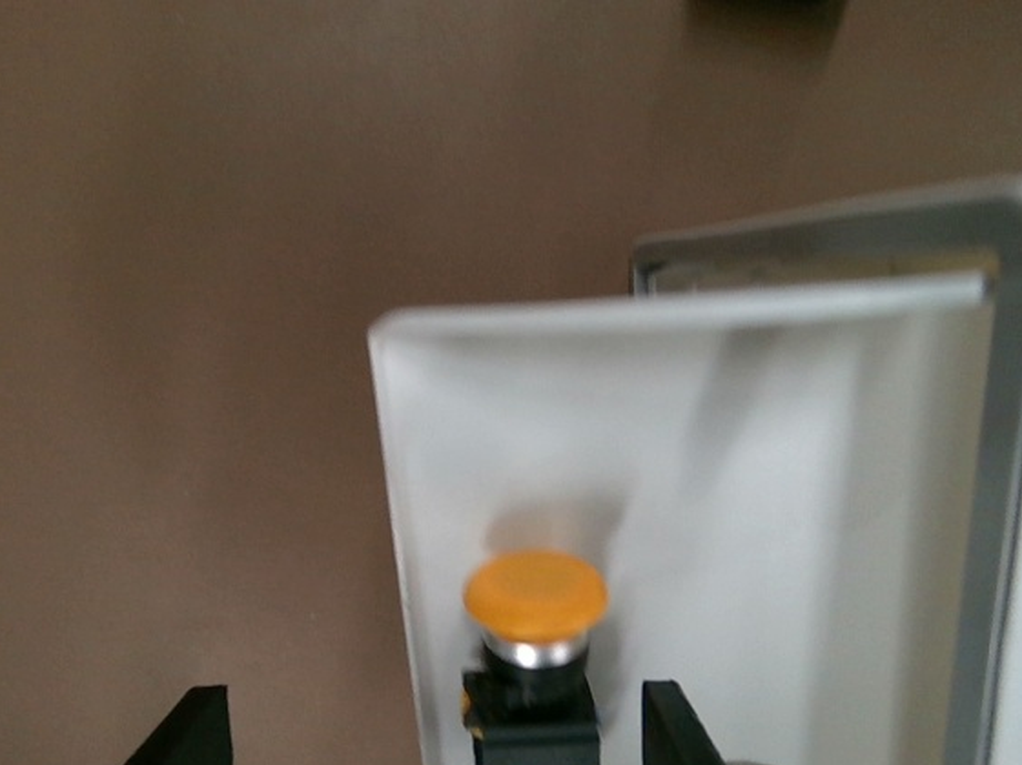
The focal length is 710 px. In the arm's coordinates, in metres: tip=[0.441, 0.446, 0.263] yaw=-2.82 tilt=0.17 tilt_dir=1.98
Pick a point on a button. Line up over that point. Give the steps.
Button: at (536, 598)
Going straight down, the gripper lands at: (442, 609)
Error right in the image ≈ 0.025 m
Error up in the image ≈ 0.012 m
Image right, in the arm's axes = (cos(yaw), sin(yaw)) = (cos(-2.82), sin(-2.82)) = (-0.949, -0.316)
Image up, in the arm's axes = (-sin(yaw), cos(yaw)) = (0.316, -0.949)
Move = error right × image right + error up × image up = 0.025 × (-0.949, -0.316) + 0.012 × (0.316, -0.949) = (-0.020, -0.019) m
Target = tip + move = (0.441, 0.446) + (-0.020, -0.019) = (0.421, 0.427) m
Length of the move = √((-0.020)² + (-0.019)²) = 0.028 m
Already lined up (within 0.02 m)? 0.028 ≥ 0.02, so no
